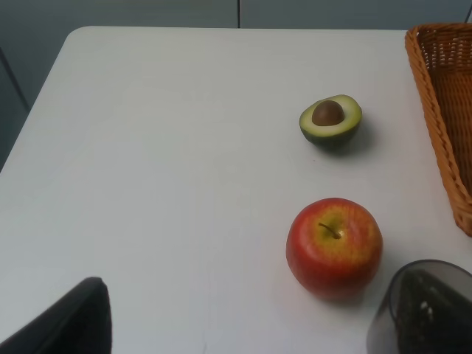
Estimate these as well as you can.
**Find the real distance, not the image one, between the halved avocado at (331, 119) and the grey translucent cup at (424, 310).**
15.4 inches

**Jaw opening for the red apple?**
3.0 inches

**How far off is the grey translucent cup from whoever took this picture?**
3.8 inches

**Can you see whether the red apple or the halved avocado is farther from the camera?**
the halved avocado

